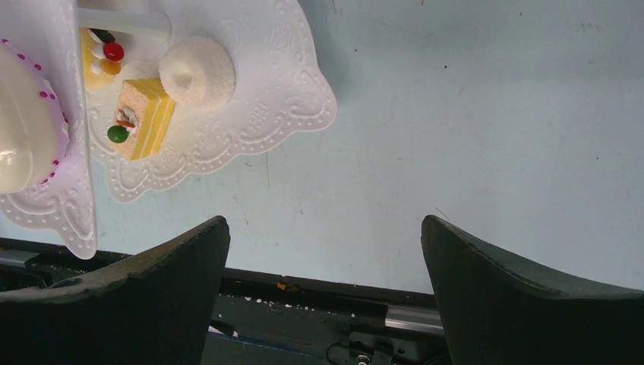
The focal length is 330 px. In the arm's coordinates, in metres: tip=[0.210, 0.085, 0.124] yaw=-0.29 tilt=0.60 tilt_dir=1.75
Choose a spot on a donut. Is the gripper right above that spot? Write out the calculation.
Donut: at (195, 65)
Where the gripper would land: (370, 154)
Error right in the image ~ -0.125 m
Error up in the image ~ 0.068 m
Image right, in the arm's axes = (cos(yaw), sin(yaw)) = (cos(-0.29), sin(-0.29)) = (0.958, -0.286)
Image up, in the arm's axes = (-sin(yaw), cos(yaw)) = (0.286, 0.958)
Move = error right * image right + error up * image up = -0.125 * (0.958, -0.286) + 0.068 * (0.286, 0.958) = (-0.100, 0.101) m
Target = tip + move = (0.210, 0.085) + (-0.100, 0.101) = (0.110, 0.186) m
Length of the move = sqrt((-0.100)**2 + 0.101**2) = 0.142 m
Lined up (within 0.02 m)? 0.142 >= 0.02, so no
